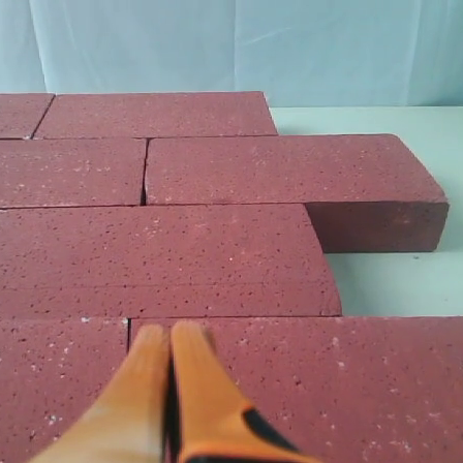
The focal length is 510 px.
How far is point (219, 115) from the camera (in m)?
0.53
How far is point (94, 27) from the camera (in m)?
0.64
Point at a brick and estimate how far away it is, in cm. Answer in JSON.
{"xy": [370, 196], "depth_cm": 39.7}
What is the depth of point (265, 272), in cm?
32.5
